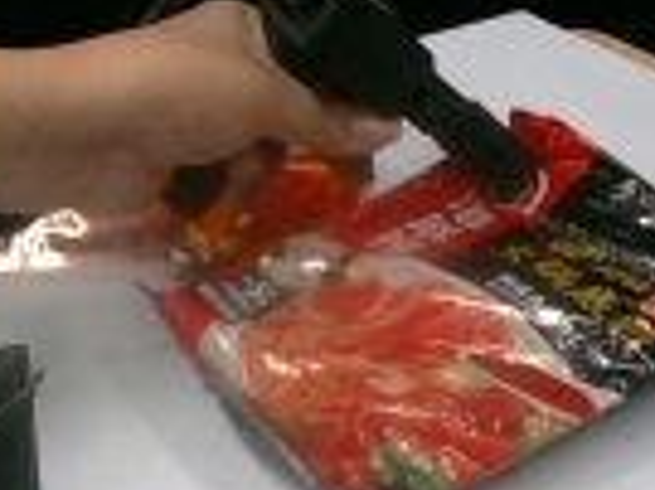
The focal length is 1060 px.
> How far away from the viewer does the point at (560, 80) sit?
From where the picture was taken, the point at (560, 80) is about 64.6 centimeters away.
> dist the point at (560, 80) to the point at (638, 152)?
Going straight from the point at (560, 80) to the point at (638, 152) covers 10.3 centimeters.
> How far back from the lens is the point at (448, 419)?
The camera is separated from the point at (448, 419) by 33.9 centimeters.
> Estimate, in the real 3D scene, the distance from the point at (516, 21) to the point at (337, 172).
The distance separating the point at (516, 21) and the point at (337, 172) is roughly 27.4 centimeters.
